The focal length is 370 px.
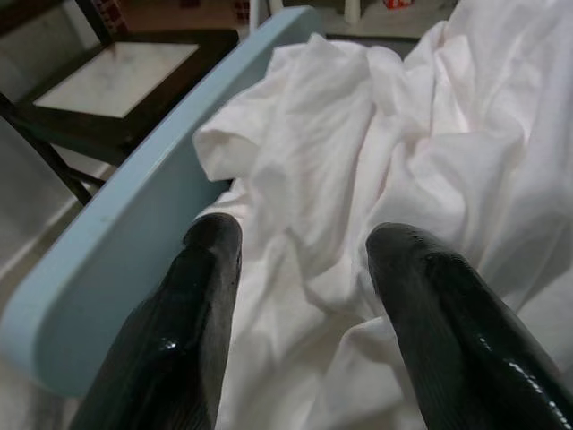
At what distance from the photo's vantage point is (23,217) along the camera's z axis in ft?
3.244

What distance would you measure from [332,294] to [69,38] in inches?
47.87

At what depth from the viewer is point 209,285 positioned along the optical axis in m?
0.066

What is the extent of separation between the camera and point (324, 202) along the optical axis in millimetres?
142

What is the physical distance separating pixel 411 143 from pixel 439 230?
0.177ft

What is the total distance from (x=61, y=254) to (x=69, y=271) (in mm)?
14

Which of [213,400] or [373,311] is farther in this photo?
[373,311]

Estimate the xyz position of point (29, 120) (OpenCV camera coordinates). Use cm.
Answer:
(-58.7, -21.5, 79.7)

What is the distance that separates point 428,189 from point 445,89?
0.077m

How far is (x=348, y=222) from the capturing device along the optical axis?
0.134m

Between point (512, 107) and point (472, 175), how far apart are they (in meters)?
0.033

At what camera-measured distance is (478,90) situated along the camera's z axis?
0.482ft

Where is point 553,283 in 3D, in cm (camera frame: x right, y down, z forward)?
(7.2, 1.8, 10.1)

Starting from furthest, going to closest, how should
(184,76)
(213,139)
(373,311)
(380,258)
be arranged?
(184,76), (213,139), (373,311), (380,258)

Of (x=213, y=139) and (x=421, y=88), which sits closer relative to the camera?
(x=421, y=88)

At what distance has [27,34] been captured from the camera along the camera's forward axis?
2.986 ft

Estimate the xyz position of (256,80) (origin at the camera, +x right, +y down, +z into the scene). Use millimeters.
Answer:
(-31, -112, 297)

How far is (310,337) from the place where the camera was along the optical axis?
13.7 centimetres

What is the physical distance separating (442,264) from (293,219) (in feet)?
0.265

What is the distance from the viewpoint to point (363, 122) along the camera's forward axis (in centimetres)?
15.8

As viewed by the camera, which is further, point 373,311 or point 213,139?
point 213,139

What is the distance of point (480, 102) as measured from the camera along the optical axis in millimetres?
146

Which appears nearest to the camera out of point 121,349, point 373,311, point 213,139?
point 121,349
